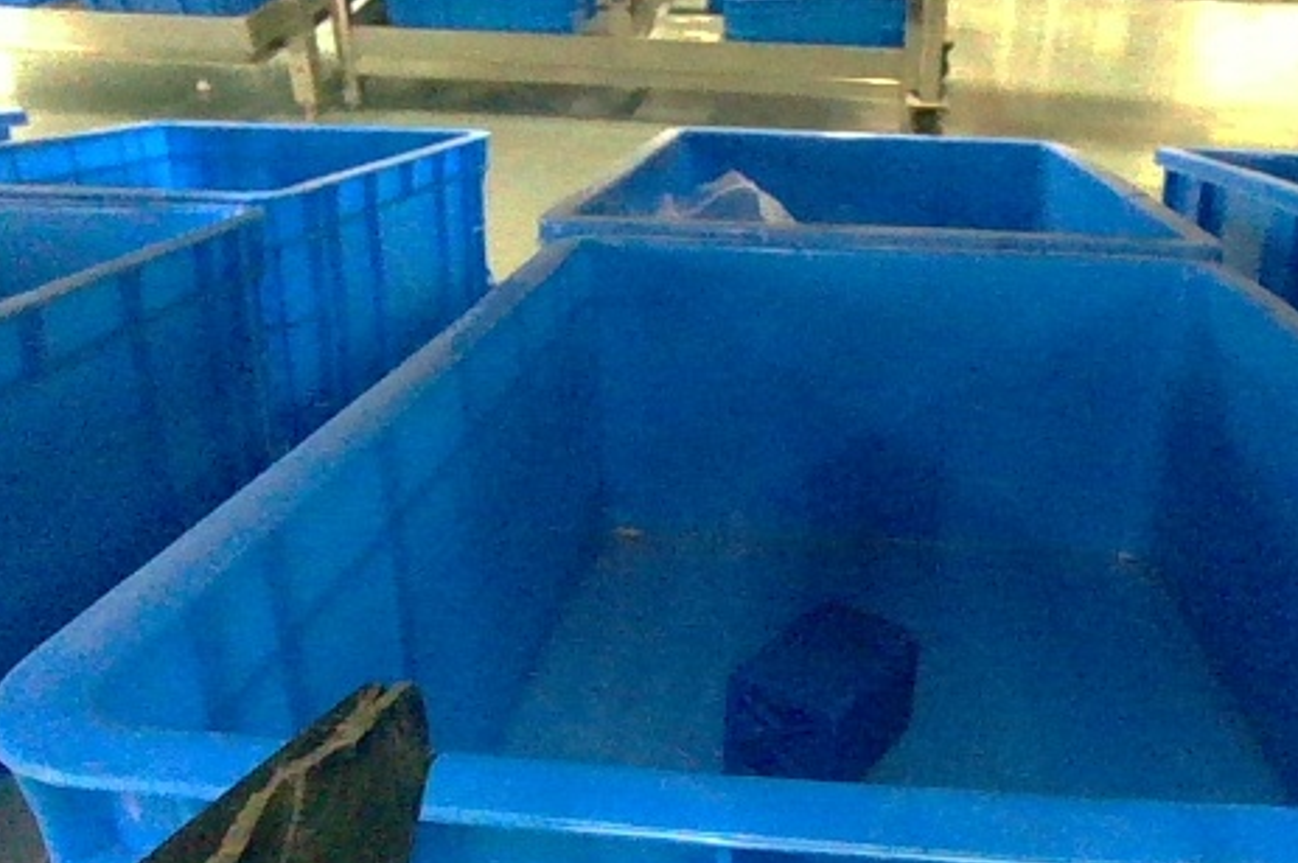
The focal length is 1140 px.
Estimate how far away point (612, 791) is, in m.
0.162
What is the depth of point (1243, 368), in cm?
46.8
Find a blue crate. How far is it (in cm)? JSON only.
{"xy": [940, 197], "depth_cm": 97.8}
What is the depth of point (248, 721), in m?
0.235
